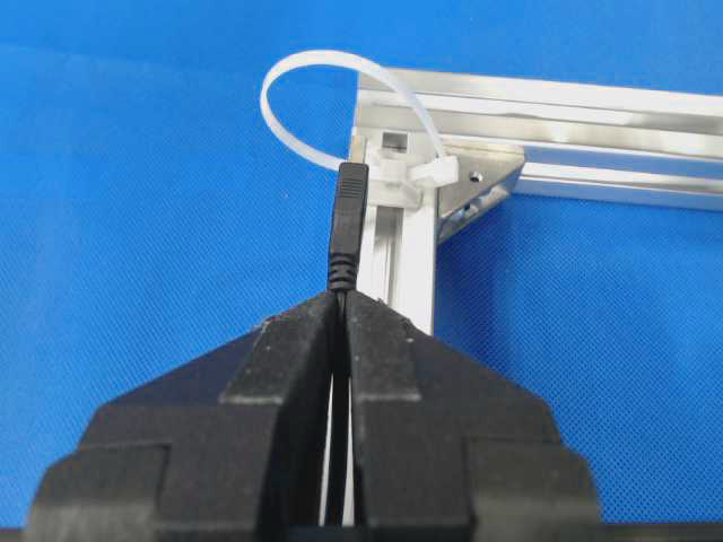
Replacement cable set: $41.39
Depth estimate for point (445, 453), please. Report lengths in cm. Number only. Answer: 7.5
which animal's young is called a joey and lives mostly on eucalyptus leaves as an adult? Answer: The koala
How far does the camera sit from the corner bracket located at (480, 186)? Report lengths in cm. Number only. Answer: 23.5
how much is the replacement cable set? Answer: $41.39
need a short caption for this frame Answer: Gripper holding a black connector near an aluminum frame
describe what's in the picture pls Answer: A black gripper holds a black cable connector in front of a silver aluminum frame with a white zip tie looped on it, all on a blue fabric surface.
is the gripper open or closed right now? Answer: It's closed, with the fingertips pinched around a black cable connector.
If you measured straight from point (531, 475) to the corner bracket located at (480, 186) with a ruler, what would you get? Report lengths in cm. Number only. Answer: 17.3
